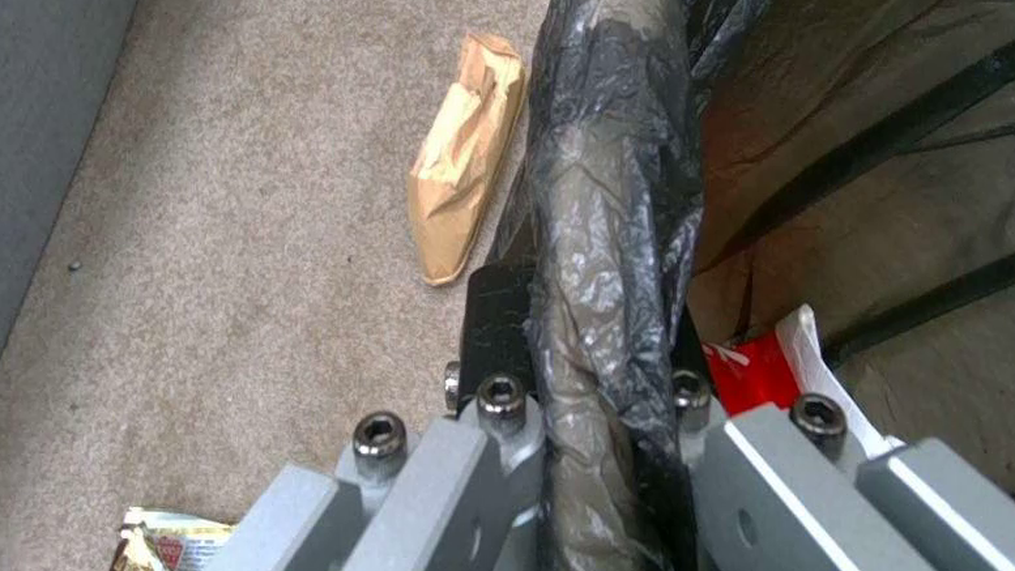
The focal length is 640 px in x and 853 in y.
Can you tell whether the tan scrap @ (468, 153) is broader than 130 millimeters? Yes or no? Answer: No
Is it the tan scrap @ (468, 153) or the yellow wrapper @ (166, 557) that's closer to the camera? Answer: yellow wrapper
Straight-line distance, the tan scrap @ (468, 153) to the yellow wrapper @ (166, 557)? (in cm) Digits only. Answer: 31.9
